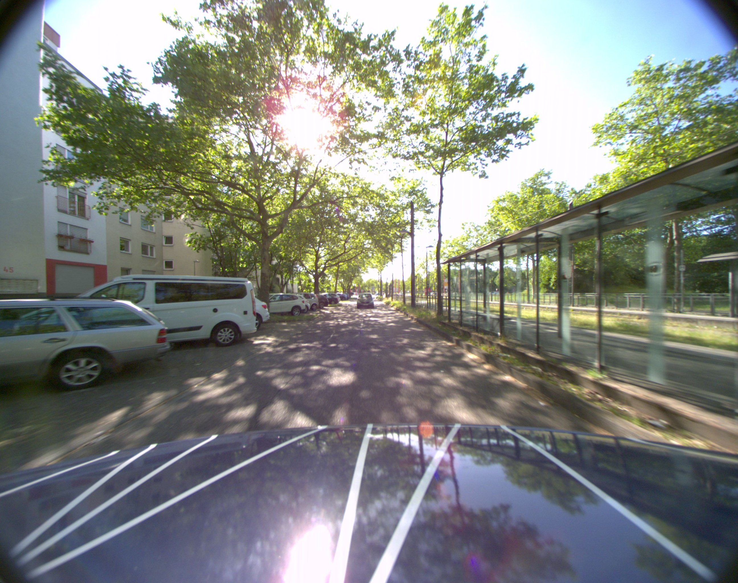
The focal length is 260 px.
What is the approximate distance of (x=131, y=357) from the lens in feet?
15.1

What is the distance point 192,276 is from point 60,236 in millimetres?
11508

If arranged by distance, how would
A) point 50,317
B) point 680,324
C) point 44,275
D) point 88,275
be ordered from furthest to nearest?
point 88,275 > point 44,275 > point 680,324 > point 50,317

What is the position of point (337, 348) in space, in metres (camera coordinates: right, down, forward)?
(-1.00, 1.65, 7.87)

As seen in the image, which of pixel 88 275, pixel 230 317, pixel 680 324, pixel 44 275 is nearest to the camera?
pixel 230 317

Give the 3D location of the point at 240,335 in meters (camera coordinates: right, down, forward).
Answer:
(-3.95, 1.24, 7.87)

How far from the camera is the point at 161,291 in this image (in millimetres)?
6663

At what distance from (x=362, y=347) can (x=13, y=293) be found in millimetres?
17385

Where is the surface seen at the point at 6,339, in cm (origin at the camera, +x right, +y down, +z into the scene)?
(-549, 68, 390)

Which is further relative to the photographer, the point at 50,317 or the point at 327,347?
the point at 327,347

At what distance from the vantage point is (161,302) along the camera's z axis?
21.8 ft

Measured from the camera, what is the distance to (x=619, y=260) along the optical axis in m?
45.4

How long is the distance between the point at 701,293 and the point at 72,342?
50029 millimetres

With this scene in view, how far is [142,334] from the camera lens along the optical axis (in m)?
4.76

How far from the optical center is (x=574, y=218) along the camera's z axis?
4.03 metres

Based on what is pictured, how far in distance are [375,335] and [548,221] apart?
70.6ft

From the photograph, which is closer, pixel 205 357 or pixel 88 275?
pixel 205 357

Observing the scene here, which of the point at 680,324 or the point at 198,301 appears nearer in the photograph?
the point at 198,301

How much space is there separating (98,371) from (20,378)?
79 centimetres

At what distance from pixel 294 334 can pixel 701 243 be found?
52783 mm

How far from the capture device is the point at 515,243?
5410 mm

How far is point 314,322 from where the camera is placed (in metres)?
14.7

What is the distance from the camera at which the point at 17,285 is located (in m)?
12.5
